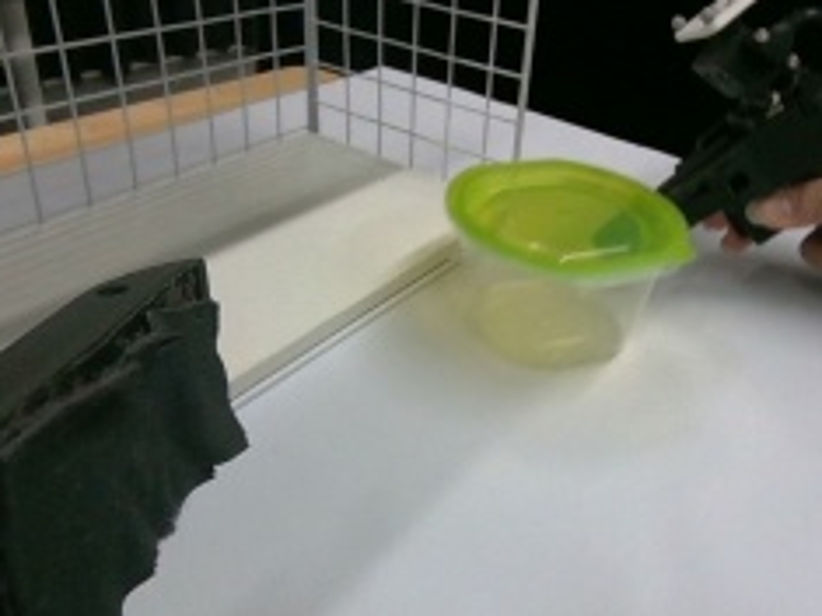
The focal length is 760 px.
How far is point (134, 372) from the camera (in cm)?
7.4
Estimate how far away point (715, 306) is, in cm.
39.7
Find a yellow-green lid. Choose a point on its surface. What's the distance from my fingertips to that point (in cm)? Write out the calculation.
Where the fingertips would meet: at (579, 317), depth ≈ 11.4 cm
Yellow-green lid: at (557, 215), depth ≈ 37.3 cm
Forward = object depth − fingertip depth = 37.3 − 11.4 = 25.9 cm
Right of the fingertips ≈ 1.2 cm
Down from the fingertips ≈ -3.3 cm
Straight-line distance = √(forward² + right² + down²) = √(25.9² + 1.2² + (-3.3)²) = 26.1 cm
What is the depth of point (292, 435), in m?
0.28
